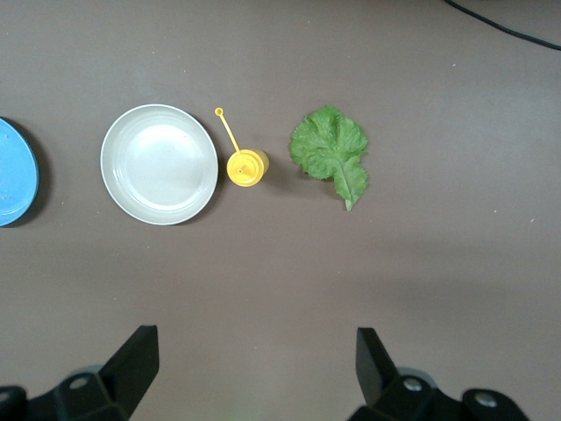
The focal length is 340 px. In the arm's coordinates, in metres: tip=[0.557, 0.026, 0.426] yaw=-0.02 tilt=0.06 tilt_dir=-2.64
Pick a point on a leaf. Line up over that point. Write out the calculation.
Leaf: pixel (328, 145)
Spot straight below the gripper: (287, 210)
Error right in the image ≈ 0.068 m
Error up in the image ≈ 0.107 m
Image right, in the arm's axes = (cos(yaw), sin(yaw)) = (cos(-0.02), sin(-0.02)) = (1.000, -0.020)
Image up, in the arm's axes = (-sin(yaw), cos(yaw)) = (0.020, 1.000)
Move = error right × image right + error up × image up = 0.068 × (1.000, -0.020) + 0.107 × (0.020, 1.000) = (0.070, 0.106) m
Target = tip + move = (0.557, 0.026) + (0.070, 0.106) = (0.627, 0.132) m
Length of the move = √(0.070² + 0.106²) = 0.127 m
Already lined up (within 0.02 m)? 0.127 ≥ 0.02, so no
